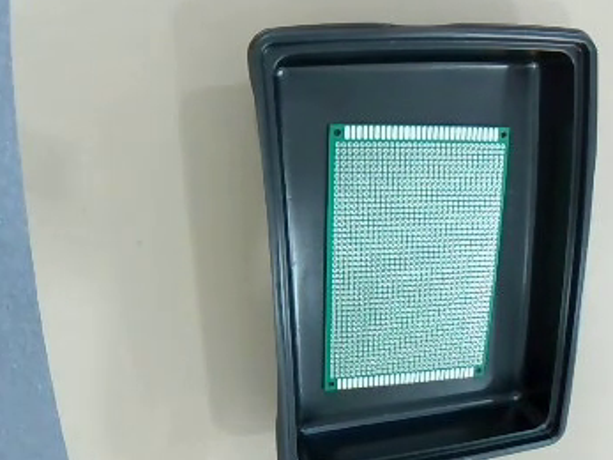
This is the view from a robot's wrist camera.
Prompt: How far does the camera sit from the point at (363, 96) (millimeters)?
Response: ~250 millimetres

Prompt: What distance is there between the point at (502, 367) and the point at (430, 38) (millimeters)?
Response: ~165 millimetres

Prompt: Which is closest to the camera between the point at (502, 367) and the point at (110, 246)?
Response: the point at (110, 246)

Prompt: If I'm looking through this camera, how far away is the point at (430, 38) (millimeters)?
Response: ~219 millimetres

